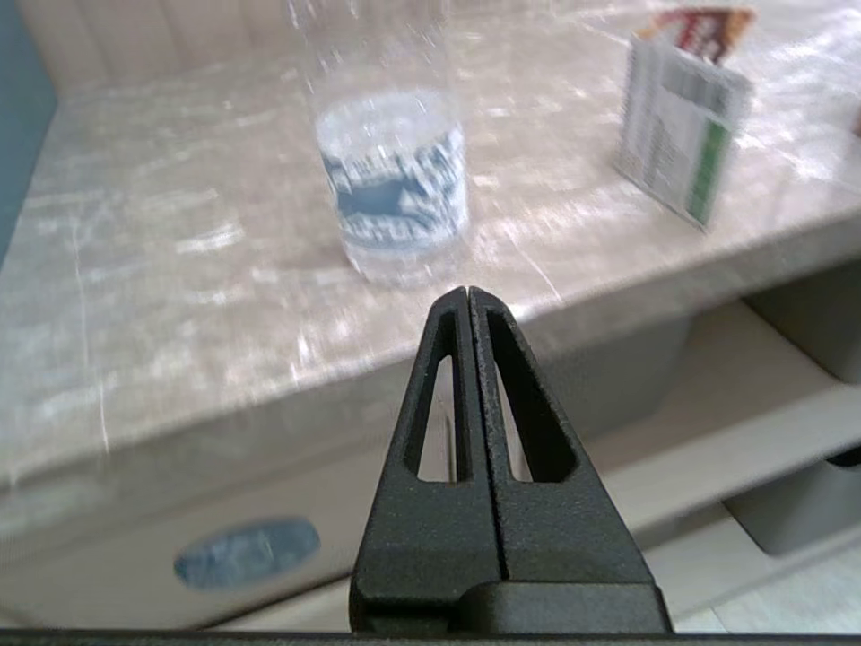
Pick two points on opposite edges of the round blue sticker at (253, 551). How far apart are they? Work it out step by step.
Physical span ≈ 9.8 cm
Endpoints: (177, 577), (317, 531)
Span in pixels = √((317 − 177)² + (577 − 531)²) = 147 px
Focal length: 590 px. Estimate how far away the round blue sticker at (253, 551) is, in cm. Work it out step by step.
Distance from the camera = focal length × physical span ÷ span in pixels = 590 × 9.8 ÷ 147 = 39.3 cm
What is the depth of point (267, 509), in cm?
38.4
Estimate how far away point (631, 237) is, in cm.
31.6
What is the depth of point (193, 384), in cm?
27.4
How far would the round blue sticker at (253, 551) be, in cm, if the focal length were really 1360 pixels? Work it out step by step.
Distance from the camera = focal length × physical span ÷ span in pixels = 1360 × 9.8 ÷ 147 = 90.7 cm
